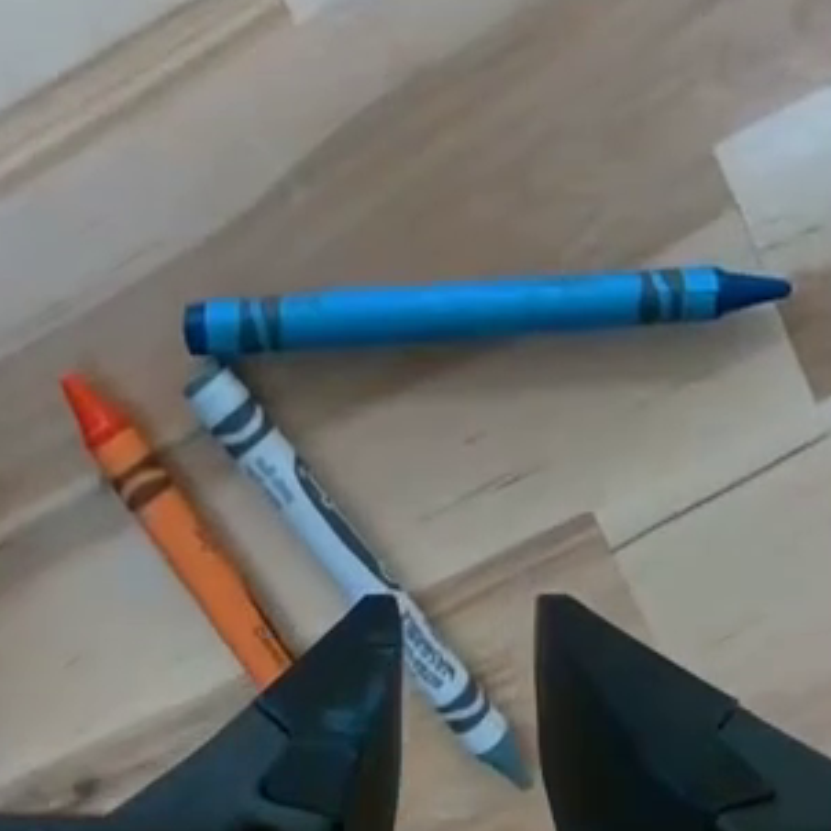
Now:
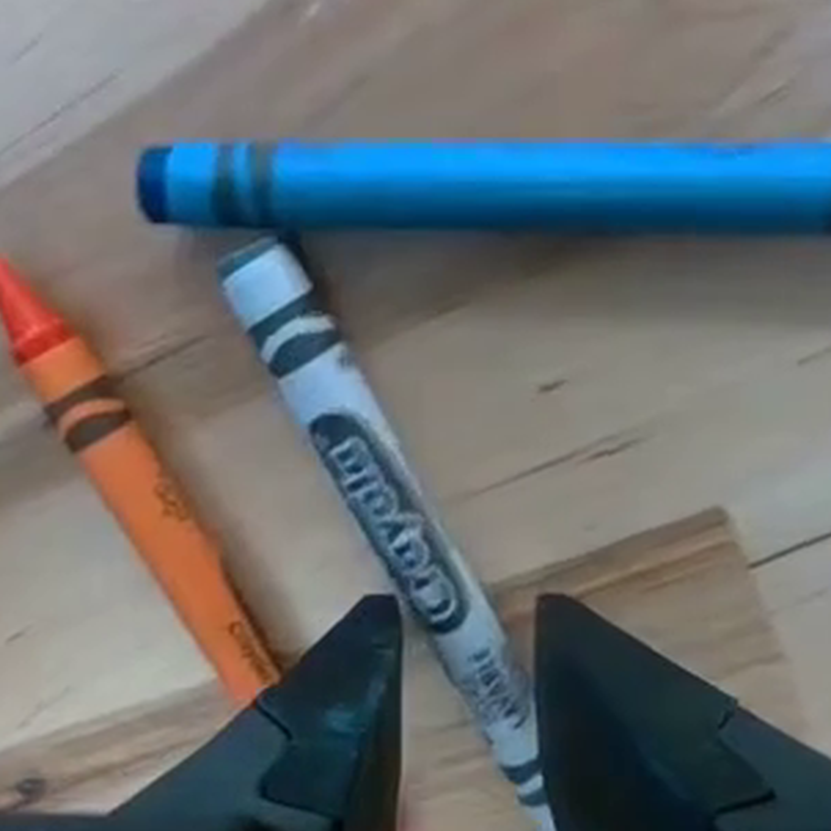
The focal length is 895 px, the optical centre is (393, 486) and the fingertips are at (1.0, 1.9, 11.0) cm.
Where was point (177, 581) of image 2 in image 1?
[212, 600]
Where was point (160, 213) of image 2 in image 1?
[201, 348]
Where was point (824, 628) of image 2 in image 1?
[664, 589]
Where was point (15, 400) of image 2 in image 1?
[78, 476]
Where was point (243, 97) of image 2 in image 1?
[253, 256]
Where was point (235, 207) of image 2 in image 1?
[255, 342]
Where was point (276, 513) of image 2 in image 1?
[280, 544]
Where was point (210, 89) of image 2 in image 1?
[230, 250]
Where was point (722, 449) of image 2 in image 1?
[584, 473]
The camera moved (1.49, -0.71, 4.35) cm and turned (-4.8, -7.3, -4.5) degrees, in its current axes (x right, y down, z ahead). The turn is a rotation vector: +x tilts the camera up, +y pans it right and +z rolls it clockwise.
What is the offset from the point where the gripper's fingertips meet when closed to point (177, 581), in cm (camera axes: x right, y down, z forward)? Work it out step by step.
Match in image 1: (212, 600)
Lens distortion: small
Without the rotation = (212, 600) rotated by (4.8, 7.3, 4.5) degrees = (324, 513)
Disparity in x = 324 - 177 = 147 px
Pixels from centre = 324 - 393 = -69 px
Depth = (focal length · move right - pixels from centre · move ahead) / disparity = (895 · 1.49 - (-69) · 4.35) / 147 = (1333.55 - (-300.15)) / 147 = 1633.7 / 147 = 11.1 cm
Right of the camera = (x - centre x) · depth / focal length = (177 - 393) · 11.1 / 895 = -2.7 cm
Down from the camera = (y - centre y) · depth / focal length = (581 - 486) · 11.1 / 895 = 1.2 cm
From the fingertips = (right, down, depth) - fingertips = (-2.7, 1.2, 11.1) - (1.0, 1.9, 11.0) = (-3.7, -0.7, 0.1) cm
Between the fingers? maybe
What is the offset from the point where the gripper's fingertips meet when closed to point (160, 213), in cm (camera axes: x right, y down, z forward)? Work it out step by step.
Match in image 1: (201, 348)
Lens distortion: small
Without the rotation = (201, 348) rotated by (4.8, 7.3, 4.5) degrees = (330, 263)
Disparity in x = 330 - 160 = 170 px
Pixels from centre = 330 - 393 = -63 px
Depth = (focal length · move right - pixels from centre · move ahead) / disparity = (895 · 1.49 - (-63) · 4.35) / 170 = (1333.55 - (-274.05)) / 170 = 1607.6 / 170 = 9.5 cm
Right of the camera = (x - centre x) · depth / focal length = (160 - 393) · 9.5 / 895 = -2.5 cm
Down from the camera = (y - centre y) · depth / focal length = (213 - 486) · 9.5 / 895 = -2.9 cm
From the fingertips = (right, down, depth) - fingertips = (-2.5, -2.9, 9.5) - (1.0, 1.9, 11.0) = (-3.5, -4.8, -1.5) cm
Between the fingers? no
